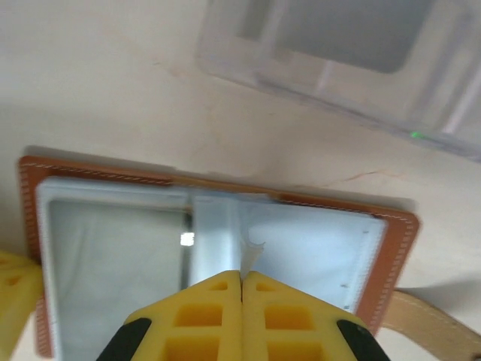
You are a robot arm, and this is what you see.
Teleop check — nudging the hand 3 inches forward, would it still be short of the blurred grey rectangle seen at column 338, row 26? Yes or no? No
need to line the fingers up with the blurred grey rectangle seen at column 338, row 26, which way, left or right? From what I can see, right.
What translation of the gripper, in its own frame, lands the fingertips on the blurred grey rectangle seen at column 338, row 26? Move the gripper 1.3 inches right, 2.9 inches up and 1.7 inches forward.
